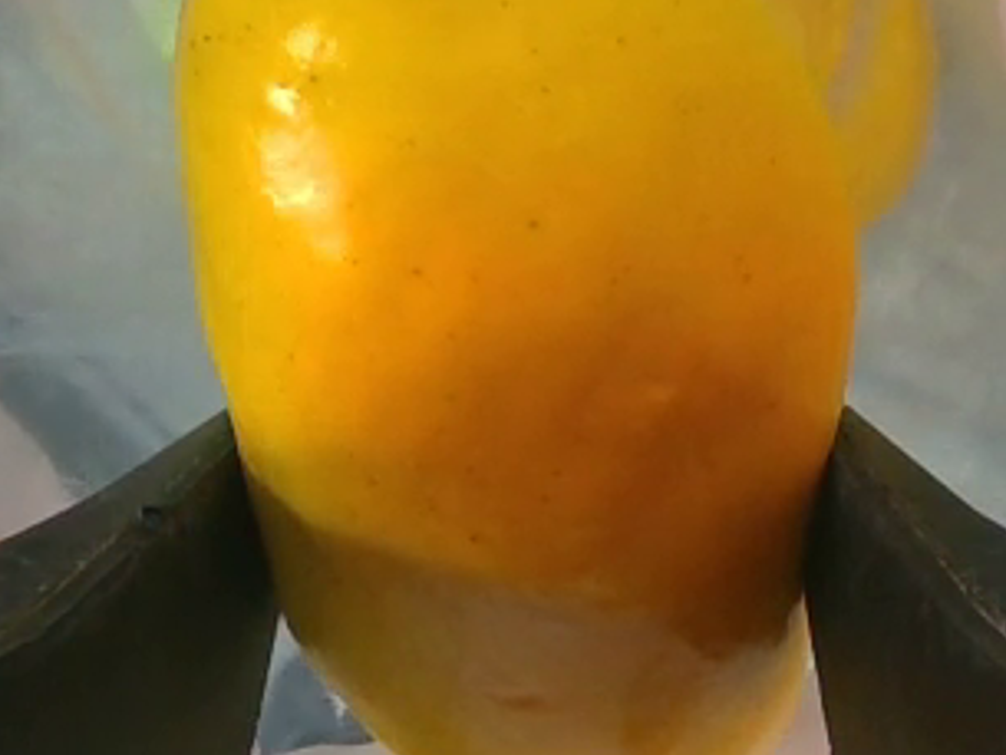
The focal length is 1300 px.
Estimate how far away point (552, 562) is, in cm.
11.1
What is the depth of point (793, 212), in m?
0.11
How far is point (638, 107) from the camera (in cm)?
9.9
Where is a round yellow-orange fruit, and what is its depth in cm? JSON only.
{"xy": [522, 225], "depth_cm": 9.8}
